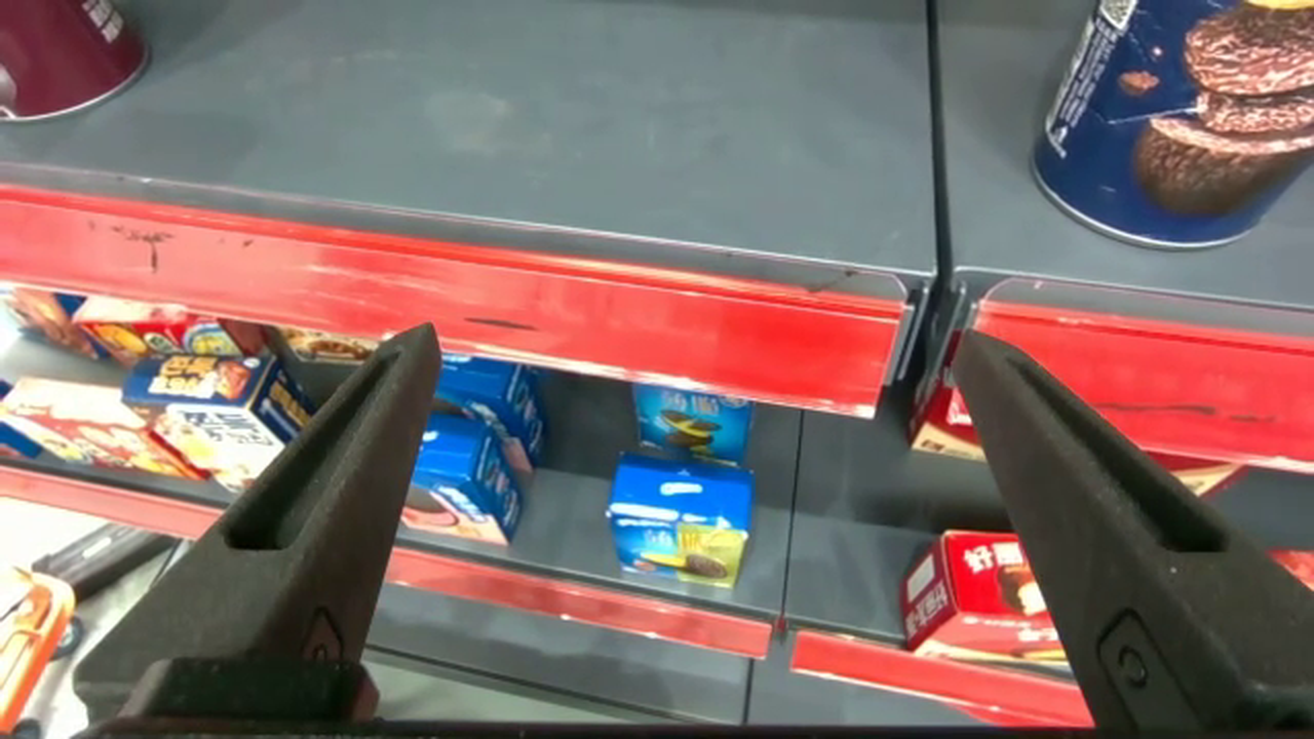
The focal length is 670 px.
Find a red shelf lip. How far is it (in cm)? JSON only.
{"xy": [649, 616], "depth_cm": 55.6}
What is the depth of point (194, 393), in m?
0.511
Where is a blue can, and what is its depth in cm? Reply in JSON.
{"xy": [1175, 146], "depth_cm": 16.8}
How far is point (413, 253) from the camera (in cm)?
21.7
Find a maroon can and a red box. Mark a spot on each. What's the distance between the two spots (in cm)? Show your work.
Maroon can: at (70, 48), depth ≈ 25.4 cm
Red box: at (144, 329), depth ≈ 59.5 cm
Offset in the image plane ≈ 24.5 cm
Depth offset = 59.5 − 25.4 = 34.1 cm
Total distance = √(offset in the image plane² + depth offset²) = √(24.5² + 34.1²) = 42.0 cm
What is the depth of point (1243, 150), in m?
0.163
